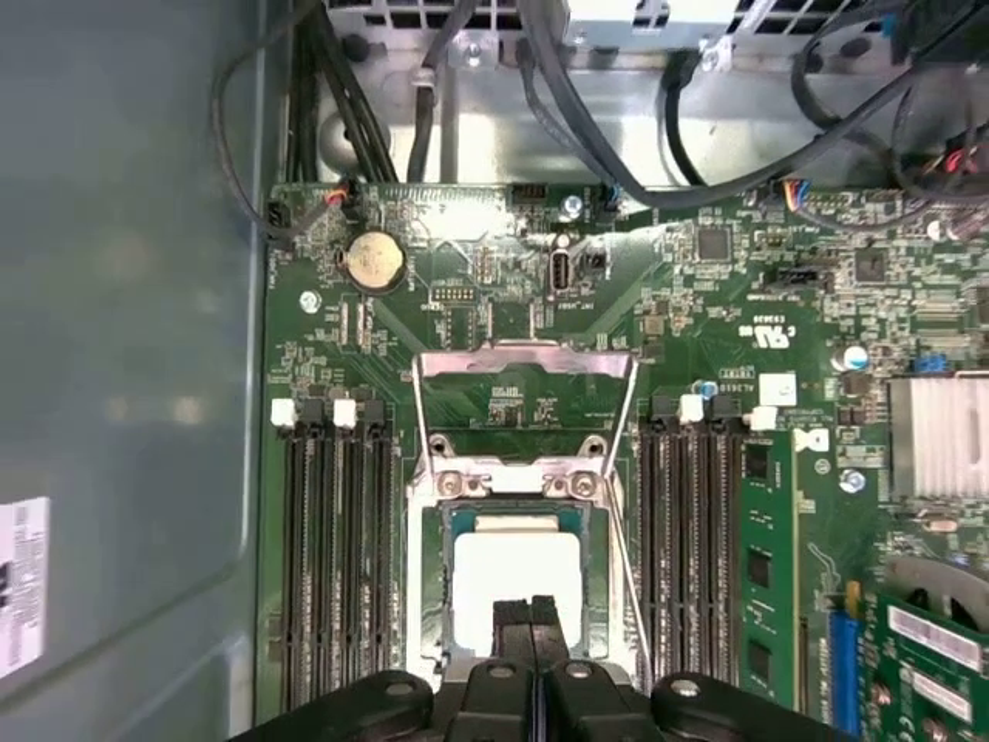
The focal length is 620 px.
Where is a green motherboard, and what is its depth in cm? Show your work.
Position in the image: (472, 340)
Endpoints: (262, 449), (889, 466)
Span in pixels = √((889 - 262)² + (466 - 449)²) = 627 px
Physical span ≈ 22.4 cm
Distance from the camera = focal length · physical span / span in pixels = 620 · 22.4 / 627 = 22.1 cm
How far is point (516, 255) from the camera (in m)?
0.22
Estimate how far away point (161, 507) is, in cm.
15.5
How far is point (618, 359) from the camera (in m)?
0.21
